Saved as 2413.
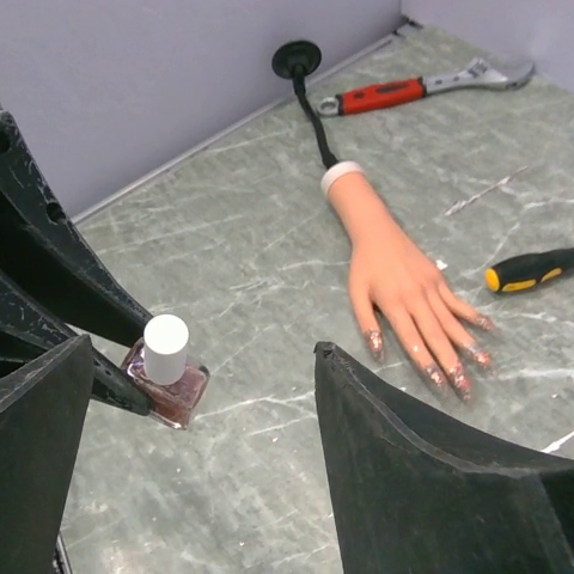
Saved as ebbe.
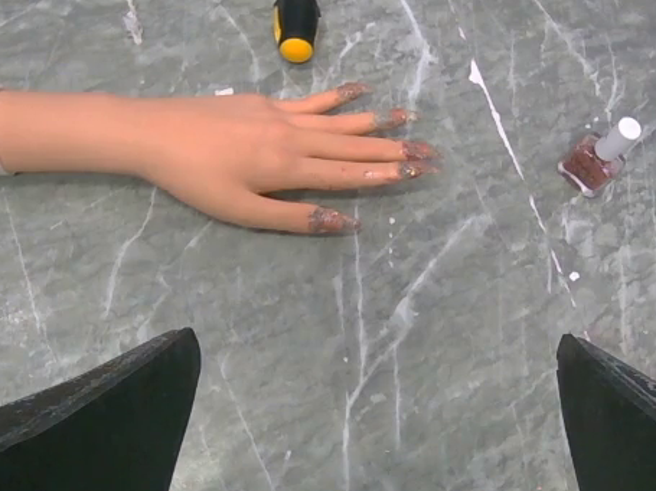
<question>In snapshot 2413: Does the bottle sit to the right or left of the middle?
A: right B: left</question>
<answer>B</answer>
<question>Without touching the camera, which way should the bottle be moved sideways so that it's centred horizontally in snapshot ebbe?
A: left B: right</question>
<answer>A</answer>
